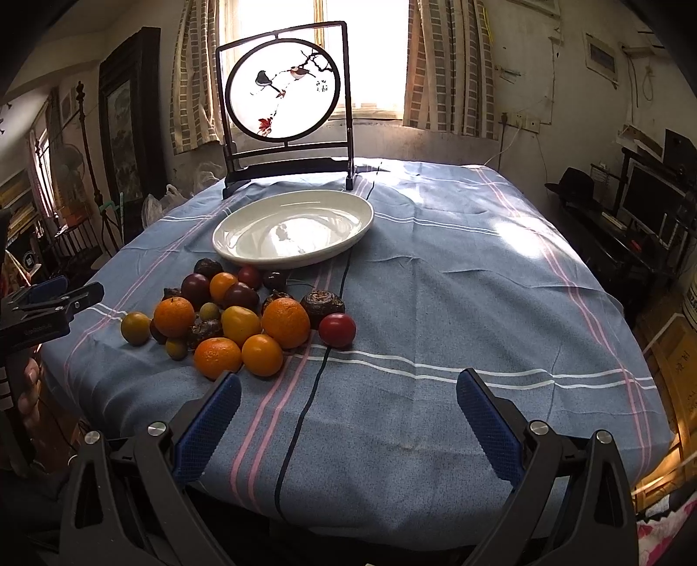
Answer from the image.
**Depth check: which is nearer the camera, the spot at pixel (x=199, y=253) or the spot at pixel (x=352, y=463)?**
The nearer one is the spot at pixel (x=352, y=463).

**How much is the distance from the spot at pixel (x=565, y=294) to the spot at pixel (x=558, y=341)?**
Somewhere around 0.094 m.

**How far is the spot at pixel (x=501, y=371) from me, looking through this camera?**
0.203 m.

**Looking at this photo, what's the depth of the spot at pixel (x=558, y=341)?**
0.212 m or so.

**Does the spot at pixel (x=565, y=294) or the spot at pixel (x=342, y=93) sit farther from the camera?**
The spot at pixel (x=342, y=93).

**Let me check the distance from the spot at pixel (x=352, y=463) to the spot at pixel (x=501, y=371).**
0.149 m

